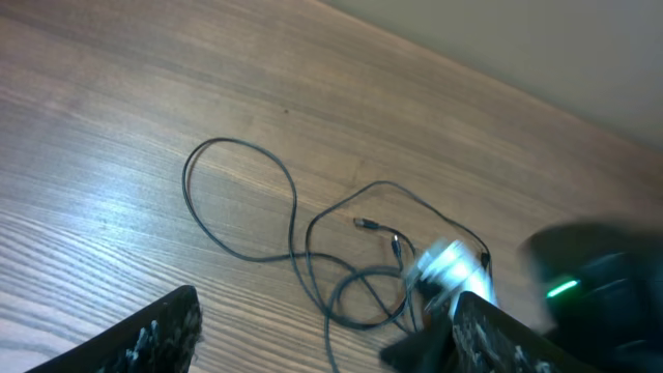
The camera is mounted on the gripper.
What's the depth to the point at (615, 356)? I need it in centimeters. A rough figure will do. Leave out the unit. -> 18
The point at (432, 96) — depth? I need it in centimeters. A rough figure will do. Leave out the unit. -> 58
Is the camera closer to the point at (172, 166) than to the point at (228, 76)? -> Yes
The point at (256, 178) — depth? I need it in centimeters. A rough figure will do. Leave out the unit. -> 44
The point at (157, 51) — depth? I need it in centimeters. A rough figure will do. Leave out the unit. -> 47
Checking: how far is the point at (228, 76) from the point at (172, 166)? I need it in centimeters. A rough figure will do. Leave out the unit. -> 16
